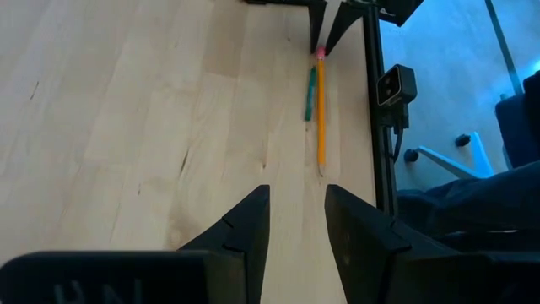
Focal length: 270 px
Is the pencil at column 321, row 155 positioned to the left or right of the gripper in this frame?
Right
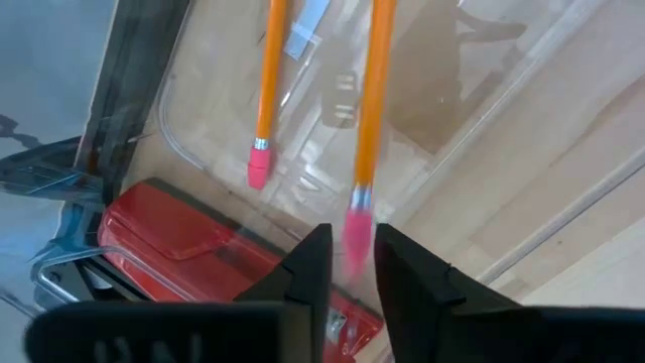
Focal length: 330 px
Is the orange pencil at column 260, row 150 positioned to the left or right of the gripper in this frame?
Left
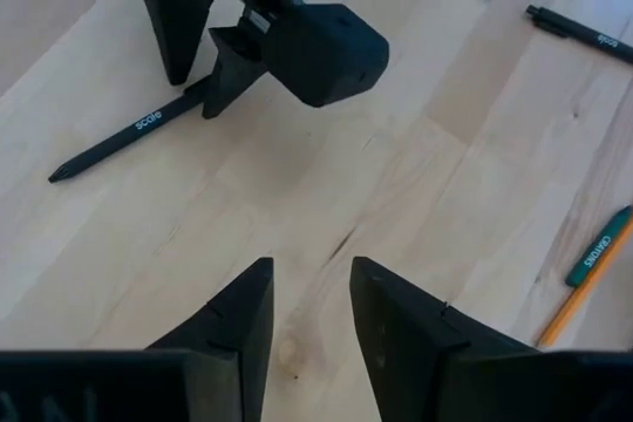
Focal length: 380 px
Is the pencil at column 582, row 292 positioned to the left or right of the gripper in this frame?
Right
